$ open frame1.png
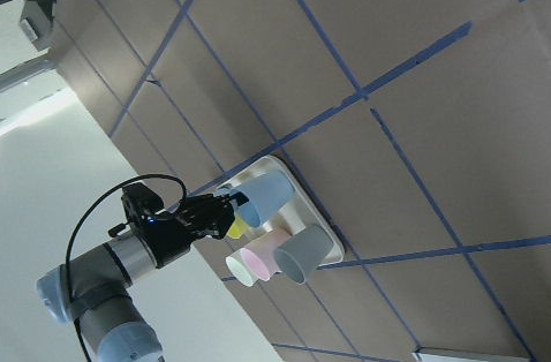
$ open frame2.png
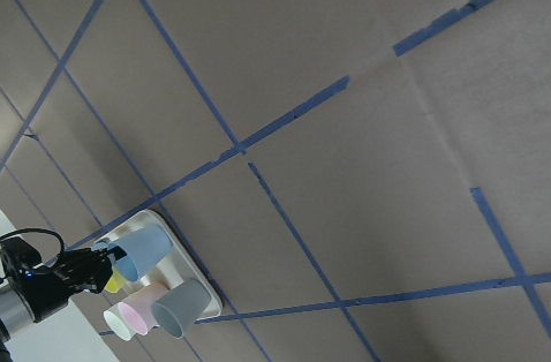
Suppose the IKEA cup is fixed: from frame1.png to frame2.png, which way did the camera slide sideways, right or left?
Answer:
right
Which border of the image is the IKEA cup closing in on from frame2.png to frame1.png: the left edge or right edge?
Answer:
right edge
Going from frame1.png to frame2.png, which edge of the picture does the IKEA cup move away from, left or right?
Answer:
right
